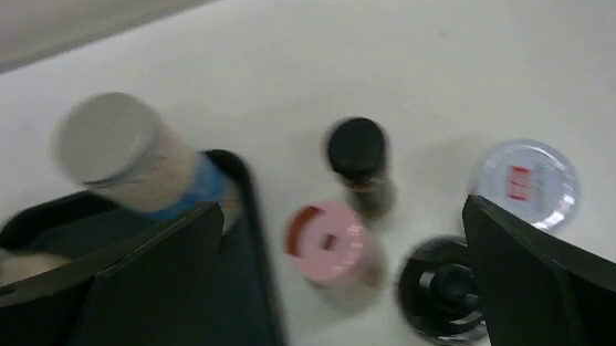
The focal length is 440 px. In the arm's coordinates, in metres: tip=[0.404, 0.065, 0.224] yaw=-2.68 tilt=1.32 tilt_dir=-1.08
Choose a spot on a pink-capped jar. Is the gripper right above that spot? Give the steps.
Pink-capped jar: pixel (330, 247)
Spot straight below the gripper: (390, 290)
Gap right in the picture: about -0.026 m
Gap up in the picture: about 0.012 m
Picture right, in the arm's axes = (cos(yaw), sin(yaw)) = (cos(-2.68), sin(-2.68)) = (-0.895, -0.445)
Picture up, in the arm's axes = (-sin(yaw), cos(yaw)) = (0.445, -0.895)
Move = gap right * picture right + gap up * picture up = -0.026 * (-0.895, -0.445) + 0.012 * (0.445, -0.895) = (0.029, 0.001) m
Goal = tip + move = (0.404, 0.065) + (0.029, 0.001) = (0.433, 0.066) m
Length of the move = sqrt(0.029^2 + 0.001^2) = 0.029 m
Lined up (within 0.02 m)? 0.029 >= 0.02, so no
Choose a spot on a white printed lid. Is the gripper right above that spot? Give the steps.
White printed lid: pixel (526, 176)
Spot straight below the gripper: (390, 290)
Gap right in the picture: about 0.091 m
Gap up in the picture: about 0.051 m
Picture right, in the arm's axes = (cos(yaw), sin(yaw)) = (cos(-2.68), sin(-2.68)) = (-0.895, -0.445)
Picture up, in the arm's axes = (-sin(yaw), cos(yaw)) = (0.445, -0.895)
Move = gap right * picture right + gap up * picture up = 0.091 * (-0.895, -0.445) + 0.051 * (0.445, -0.895) = (-0.059, -0.086) m
Goal = tip + move = (0.404, 0.065) + (-0.059, -0.086) = (0.345, -0.021) m
Length of the move = sqrt((-0.059)^2 + (-0.086)^2) = 0.104 m
Lined up (within 0.02 m)? 0.104 >= 0.02, so no
